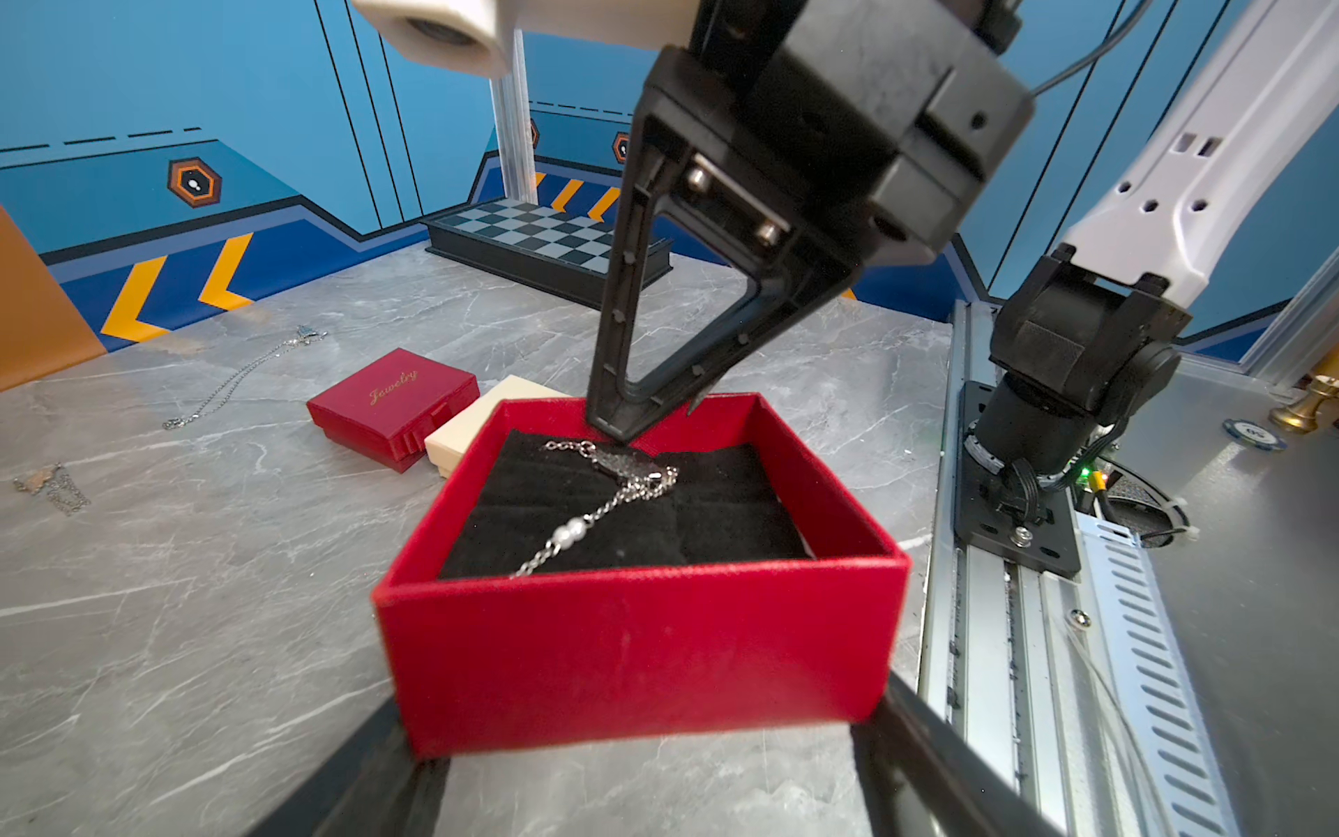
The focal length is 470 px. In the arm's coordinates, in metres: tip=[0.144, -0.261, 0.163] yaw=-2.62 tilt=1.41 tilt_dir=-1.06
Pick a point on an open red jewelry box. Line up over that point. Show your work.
Open red jewelry box: pixel (639, 652)
Spot straight below the gripper: below the image
Offset right in the image ≈ -0.004 m
Offset up in the image ≈ -0.011 m, after correcting for the viewing angle (in raw pixels, the point is above the landing spot)
Image right, in the arm's axes = (cos(yaw), sin(yaw)) = (cos(-2.62), sin(-2.62)) = (-0.867, -0.498)
Image up, in the arm's axes = (-sin(yaw), cos(yaw)) = (0.498, -0.867)
Move = offset right × image right + offset up × image up = -0.004 × (-0.867, -0.498) + (-0.011) × (0.498, -0.867) = (-0.002, 0.012) m
Goal = tip + move = (0.144, -0.261) + (-0.002, 0.012) = (0.142, -0.249) m
Length of the move = √((-0.002)² + 0.012²) = 0.012 m
Lined up to begin with (within 0.02 m)? 0.012 < 0.02, so yes
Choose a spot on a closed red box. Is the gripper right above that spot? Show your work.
Closed red box: pixel (394, 401)
Spot straight below the gripper: below the image
Offset right in the image ≈ -0.185 m
Offset up in the image ≈ 0.238 m
Image right, in the arm's axes = (cos(yaw), sin(yaw)) = (cos(-2.62), sin(-2.62)) = (-0.867, -0.498)
Image up, in the arm's axes = (-sin(yaw), cos(yaw)) = (0.498, -0.867)
Move = offset right × image right + offset up × image up = -0.185 × (-0.867, -0.498) + 0.238 × (0.498, -0.867) = (0.279, -0.114) m
Goal = tip + move = (0.144, -0.261) + (0.279, -0.114) = (0.423, -0.375) m
Length of the move = √(0.279² + (-0.114)²) = 0.301 m
Lined up (within 0.02 m)? 0.301 ≥ 0.02, so no
